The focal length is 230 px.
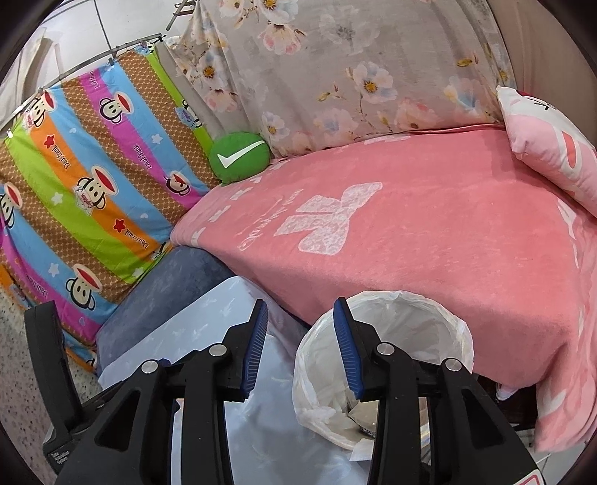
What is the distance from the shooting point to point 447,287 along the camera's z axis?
281 millimetres

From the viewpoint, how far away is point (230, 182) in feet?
4.158

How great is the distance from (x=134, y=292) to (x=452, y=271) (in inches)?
48.57

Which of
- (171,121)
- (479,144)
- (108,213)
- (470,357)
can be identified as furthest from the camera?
(171,121)

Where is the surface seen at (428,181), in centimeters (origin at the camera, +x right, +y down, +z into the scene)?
(30.4, -16.4, 47.2)

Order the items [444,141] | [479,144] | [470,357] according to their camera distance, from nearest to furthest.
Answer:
[470,357] < [479,144] < [444,141]

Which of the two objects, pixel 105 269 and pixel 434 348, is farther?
pixel 105 269

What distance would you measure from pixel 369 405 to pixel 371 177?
0.559m

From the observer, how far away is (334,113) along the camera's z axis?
0.841m

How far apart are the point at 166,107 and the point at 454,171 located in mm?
1336

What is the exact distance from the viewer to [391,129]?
77.5 centimetres

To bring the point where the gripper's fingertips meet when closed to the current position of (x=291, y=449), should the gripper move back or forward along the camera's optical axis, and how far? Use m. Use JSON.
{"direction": "forward", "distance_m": 0.097}

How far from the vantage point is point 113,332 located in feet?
2.270

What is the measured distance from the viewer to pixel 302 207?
0.650 metres

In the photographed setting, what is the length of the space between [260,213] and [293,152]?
0.581 meters

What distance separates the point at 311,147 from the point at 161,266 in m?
0.971

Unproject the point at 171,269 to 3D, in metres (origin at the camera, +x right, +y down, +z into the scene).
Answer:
(-0.561, 0.082, 0.897)

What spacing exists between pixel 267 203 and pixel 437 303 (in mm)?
635

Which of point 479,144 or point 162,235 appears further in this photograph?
point 162,235

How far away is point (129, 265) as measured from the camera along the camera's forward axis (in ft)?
2.987

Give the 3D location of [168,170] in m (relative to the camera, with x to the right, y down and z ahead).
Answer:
(-0.691, -0.421, 1.017)

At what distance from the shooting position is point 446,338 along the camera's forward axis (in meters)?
0.269

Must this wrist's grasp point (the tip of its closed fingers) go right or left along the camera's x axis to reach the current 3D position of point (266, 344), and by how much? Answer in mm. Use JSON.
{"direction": "left", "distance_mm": 63}

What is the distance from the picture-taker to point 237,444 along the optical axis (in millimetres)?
254

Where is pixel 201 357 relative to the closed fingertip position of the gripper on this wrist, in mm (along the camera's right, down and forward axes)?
(-39, 4, -53)

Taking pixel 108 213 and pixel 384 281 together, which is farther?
pixel 108 213

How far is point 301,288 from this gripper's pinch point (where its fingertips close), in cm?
38.4
